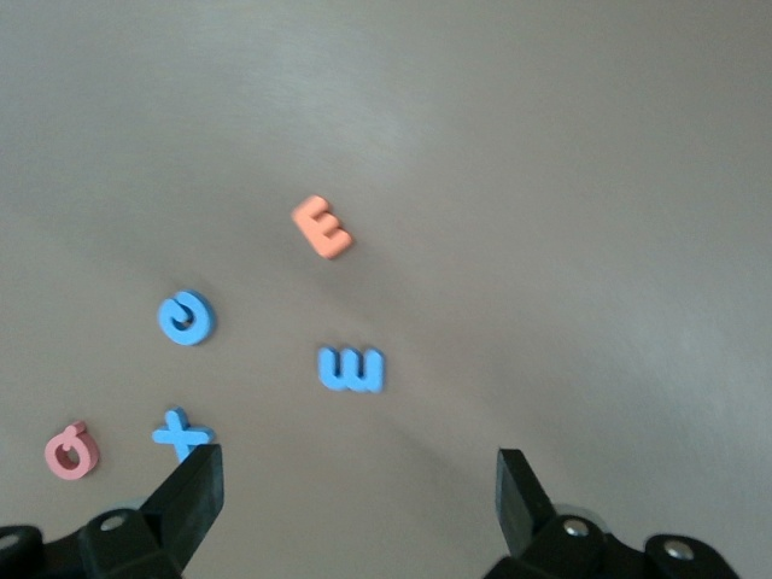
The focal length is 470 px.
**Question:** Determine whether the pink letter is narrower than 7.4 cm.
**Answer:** Yes

